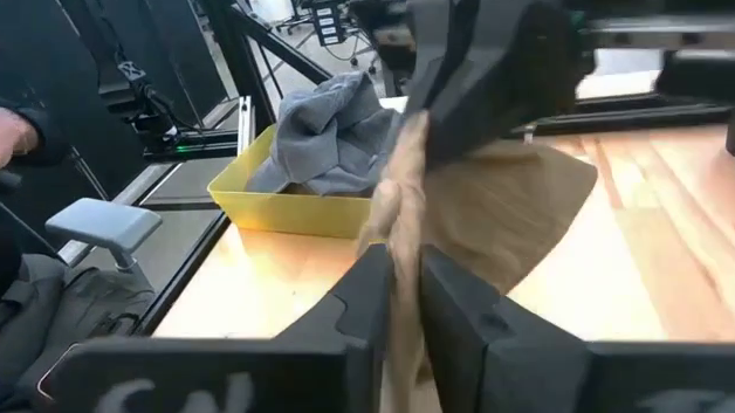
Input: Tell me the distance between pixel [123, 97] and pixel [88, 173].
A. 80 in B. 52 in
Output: A.
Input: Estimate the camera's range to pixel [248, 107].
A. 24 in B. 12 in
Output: A.
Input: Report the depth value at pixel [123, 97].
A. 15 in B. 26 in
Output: B.
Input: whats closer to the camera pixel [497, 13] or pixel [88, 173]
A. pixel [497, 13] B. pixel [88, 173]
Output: A.
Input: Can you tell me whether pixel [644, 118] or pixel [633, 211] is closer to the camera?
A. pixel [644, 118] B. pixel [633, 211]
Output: B.
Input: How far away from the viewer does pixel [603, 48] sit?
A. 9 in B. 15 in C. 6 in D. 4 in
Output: C.
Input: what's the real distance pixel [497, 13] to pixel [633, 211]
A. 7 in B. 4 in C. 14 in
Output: C.
